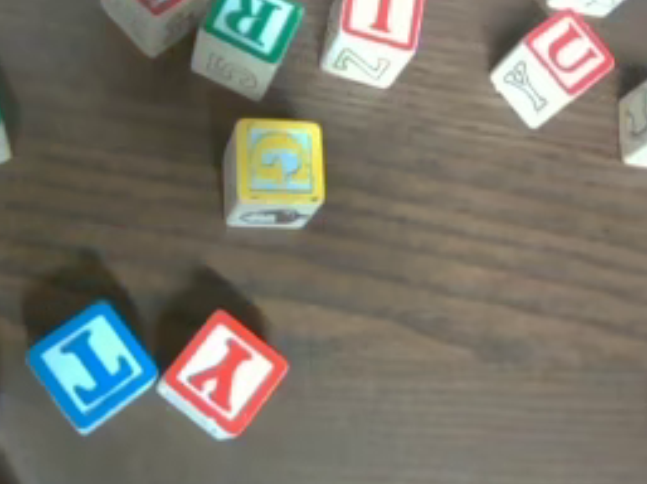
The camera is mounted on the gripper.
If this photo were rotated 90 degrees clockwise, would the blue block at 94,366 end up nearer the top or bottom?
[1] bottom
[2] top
[2]
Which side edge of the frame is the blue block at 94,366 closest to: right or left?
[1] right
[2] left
[2]
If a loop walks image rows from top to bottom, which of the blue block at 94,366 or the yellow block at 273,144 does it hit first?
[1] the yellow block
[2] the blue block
[1]
